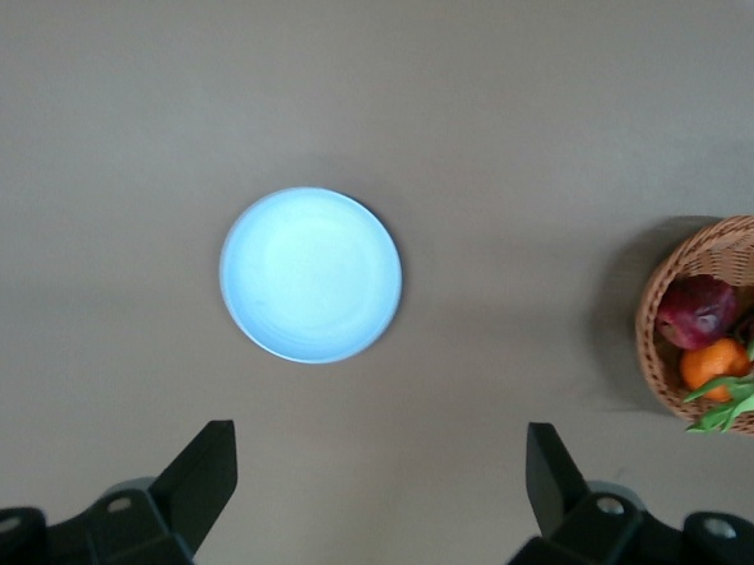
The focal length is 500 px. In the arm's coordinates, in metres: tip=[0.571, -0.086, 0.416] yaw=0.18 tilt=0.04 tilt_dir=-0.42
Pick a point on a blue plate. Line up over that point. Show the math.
Blue plate: pixel (310, 262)
Where the gripper would land: (391, 280)
Offset right in the image: about -0.092 m
Offset up in the image: about 0.022 m
Image right, in the arm's axes = (cos(yaw), sin(yaw)) = (cos(0.18), sin(0.18)) = (0.984, 0.179)
Image up, in the arm's axes = (-sin(yaw), cos(yaw)) = (-0.179, 0.984)
Move = offset right * image right + offset up * image up = -0.092 * (0.984, 0.179) + 0.022 * (-0.179, 0.984) = (-0.094, 0.005) m
Target = tip + move = (0.571, -0.086) + (-0.094, 0.005) = (0.477, -0.081) m
Distance to move = sqrt((-0.094)^2 + 0.005^2) = 0.094 m
Lined up before the move (within 0.02 m)? 0.094 >= 0.02, so no
